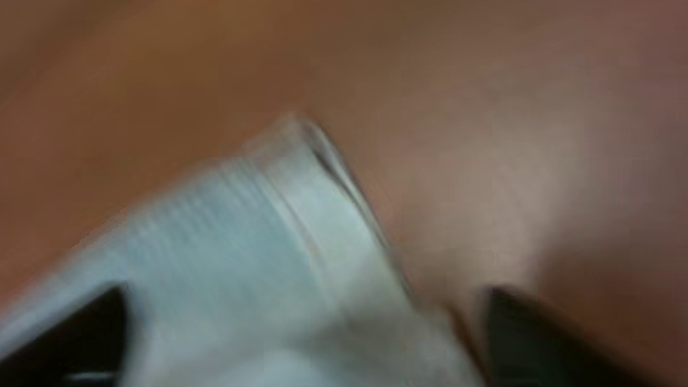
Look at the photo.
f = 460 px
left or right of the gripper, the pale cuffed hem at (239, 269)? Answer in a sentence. From the hand's current position, the pale cuffed hem at (239, 269) is to the left.
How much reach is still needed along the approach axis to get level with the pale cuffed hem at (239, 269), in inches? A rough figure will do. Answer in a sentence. Moving straight along its axis, the tool tip reaches the level of the pale cuffed hem at (239, 269) after 4 inches.
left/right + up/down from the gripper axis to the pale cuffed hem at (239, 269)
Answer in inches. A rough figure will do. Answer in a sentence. The in-plane displacement from the gripper axis to the pale cuffed hem at (239, 269) amounts to 1 inch to the left and 3 inches down.
